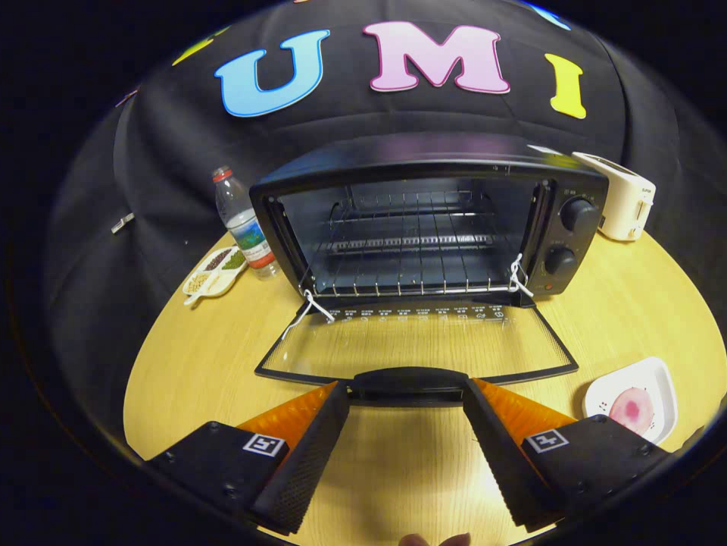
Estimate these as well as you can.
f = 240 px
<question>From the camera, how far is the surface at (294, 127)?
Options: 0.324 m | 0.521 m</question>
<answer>0.521 m</answer>
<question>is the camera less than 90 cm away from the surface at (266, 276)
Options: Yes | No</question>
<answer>Yes</answer>
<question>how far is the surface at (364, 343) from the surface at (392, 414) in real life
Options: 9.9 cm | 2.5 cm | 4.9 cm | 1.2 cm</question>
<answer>9.9 cm</answer>
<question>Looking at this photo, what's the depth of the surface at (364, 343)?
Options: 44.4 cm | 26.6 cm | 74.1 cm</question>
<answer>26.6 cm</answer>
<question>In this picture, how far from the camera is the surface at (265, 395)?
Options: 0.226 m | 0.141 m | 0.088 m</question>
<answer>0.226 m</answer>
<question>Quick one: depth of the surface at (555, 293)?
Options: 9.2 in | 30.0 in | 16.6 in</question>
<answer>9.2 in</answer>
